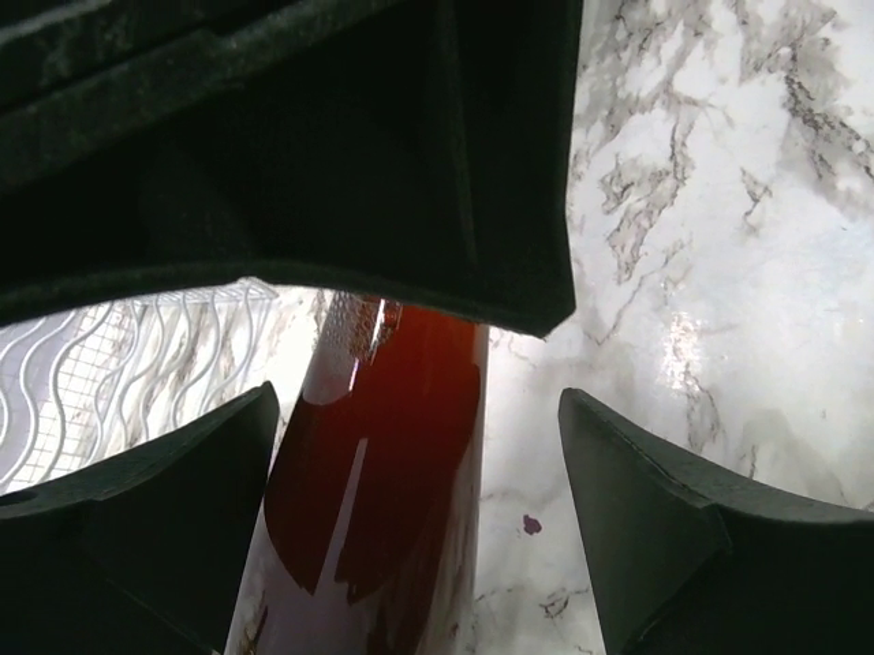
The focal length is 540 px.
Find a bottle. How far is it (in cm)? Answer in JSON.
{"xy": [362, 560], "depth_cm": 11.3}
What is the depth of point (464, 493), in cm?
12.7
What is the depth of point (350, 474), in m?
0.113
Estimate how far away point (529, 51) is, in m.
0.083
